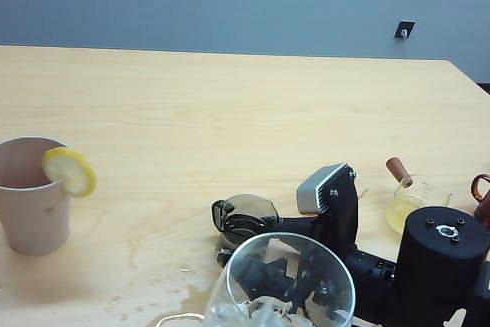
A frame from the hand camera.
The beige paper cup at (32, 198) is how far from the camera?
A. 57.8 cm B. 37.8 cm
B.
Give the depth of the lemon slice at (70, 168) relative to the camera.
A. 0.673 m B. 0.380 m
B.
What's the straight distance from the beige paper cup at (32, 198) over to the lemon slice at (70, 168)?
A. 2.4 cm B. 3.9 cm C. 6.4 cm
B.
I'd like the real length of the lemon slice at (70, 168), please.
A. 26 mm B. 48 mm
B.
